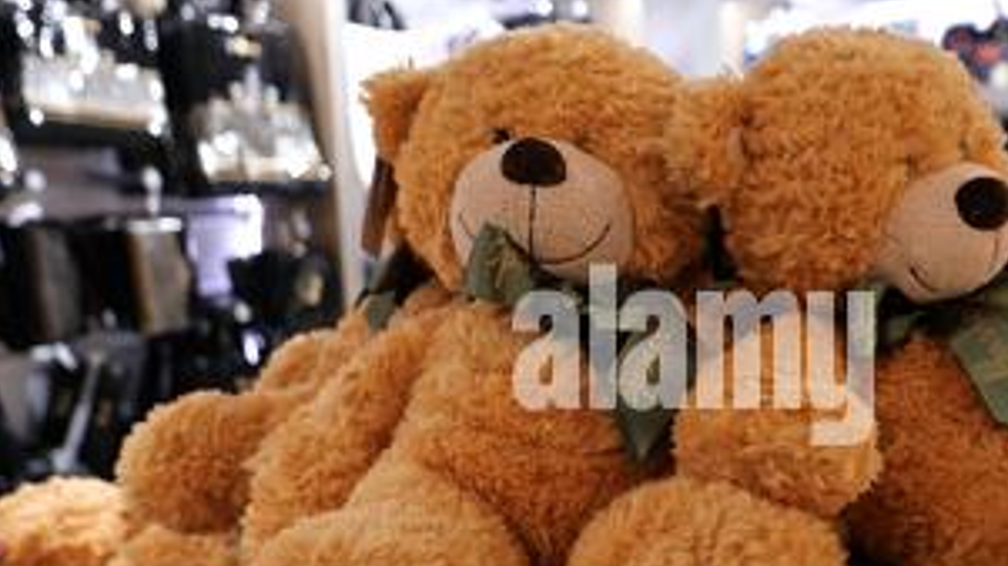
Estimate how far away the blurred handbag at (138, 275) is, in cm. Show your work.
Edge pixels: (78, 273), (193, 274)
True size ≈ 18.5 cm
Apparent size = √((193 − 78)² + (274 − 273)²) = 115 px
Focal length ≈ 1260 px
Depth = focal length × true size / apparent size = 1260 × 18.5 / 115 = 202.7 cm
